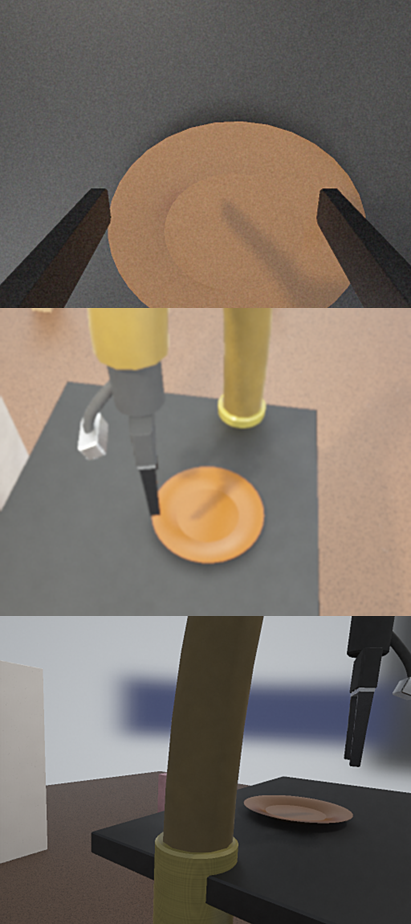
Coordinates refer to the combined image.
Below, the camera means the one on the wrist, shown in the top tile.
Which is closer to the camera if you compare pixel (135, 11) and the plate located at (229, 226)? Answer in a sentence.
Pixel (135, 11) is closer to the camera.
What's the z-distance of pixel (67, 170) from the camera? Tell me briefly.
About 22.4 cm from the camera.
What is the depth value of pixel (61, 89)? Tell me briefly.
Roughly 20.4 cm.
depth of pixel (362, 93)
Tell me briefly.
19.1 cm or so.
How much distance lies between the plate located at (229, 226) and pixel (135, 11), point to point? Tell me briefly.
Around 15.2 cm, point to point.
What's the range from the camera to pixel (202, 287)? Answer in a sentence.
The depth is 24.7 cm.
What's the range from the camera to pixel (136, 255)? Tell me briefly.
23.2 cm from the camera.
